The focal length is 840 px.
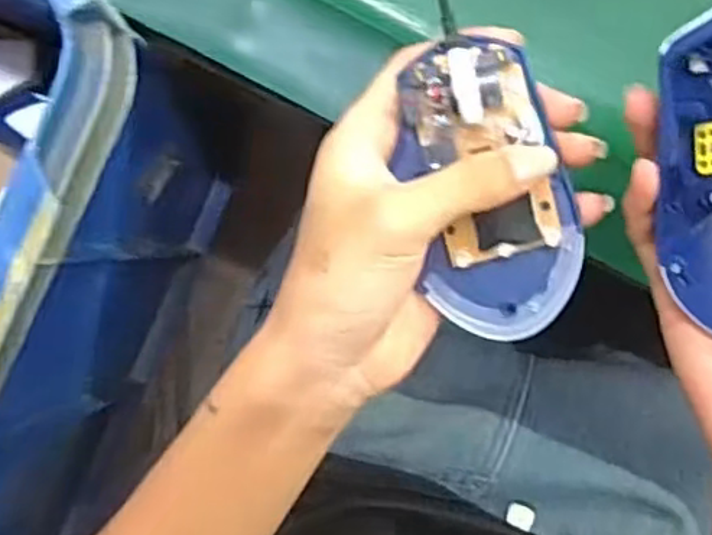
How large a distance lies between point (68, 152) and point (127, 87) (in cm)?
4.2

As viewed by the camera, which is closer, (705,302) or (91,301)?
(705,302)

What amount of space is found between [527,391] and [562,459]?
46mm

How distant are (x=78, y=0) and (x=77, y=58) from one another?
0.024m

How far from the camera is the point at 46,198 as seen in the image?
0.347 metres

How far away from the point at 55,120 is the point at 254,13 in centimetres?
11.1

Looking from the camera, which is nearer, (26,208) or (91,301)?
(26,208)

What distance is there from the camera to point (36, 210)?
0.346m

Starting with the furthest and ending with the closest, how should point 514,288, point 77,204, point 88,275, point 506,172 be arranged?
point 88,275 > point 77,204 > point 514,288 > point 506,172

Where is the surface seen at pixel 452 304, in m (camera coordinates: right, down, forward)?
(0.039, 0.014, 0.328)

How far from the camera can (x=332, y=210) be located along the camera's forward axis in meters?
0.303

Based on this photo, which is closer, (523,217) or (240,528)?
(523,217)

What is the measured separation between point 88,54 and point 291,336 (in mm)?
150

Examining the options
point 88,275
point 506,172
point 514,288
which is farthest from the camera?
point 88,275

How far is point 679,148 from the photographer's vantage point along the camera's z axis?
29.0cm

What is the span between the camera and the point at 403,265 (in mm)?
299

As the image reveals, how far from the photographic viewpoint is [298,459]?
340 mm

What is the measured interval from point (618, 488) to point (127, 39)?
13.96 inches

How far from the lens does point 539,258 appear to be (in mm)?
324

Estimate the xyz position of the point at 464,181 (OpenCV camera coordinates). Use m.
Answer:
(0.039, -0.030, 0.292)

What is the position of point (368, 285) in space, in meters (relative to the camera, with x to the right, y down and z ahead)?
(0.006, 0.006, 0.295)

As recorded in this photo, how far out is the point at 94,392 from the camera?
0.585 metres

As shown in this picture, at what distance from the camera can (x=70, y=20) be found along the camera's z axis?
1.135 feet
